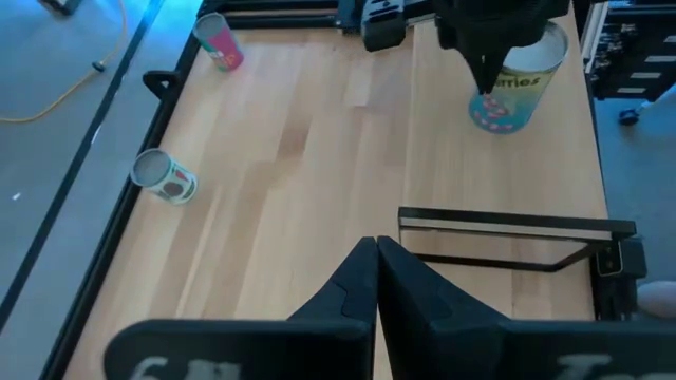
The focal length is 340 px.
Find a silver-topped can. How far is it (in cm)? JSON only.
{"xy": [158, 174], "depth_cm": 52.5}
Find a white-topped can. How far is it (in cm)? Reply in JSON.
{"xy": [501, 109], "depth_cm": 34.5}
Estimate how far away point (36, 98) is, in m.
2.135
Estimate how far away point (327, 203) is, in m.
0.546
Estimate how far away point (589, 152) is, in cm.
35.6
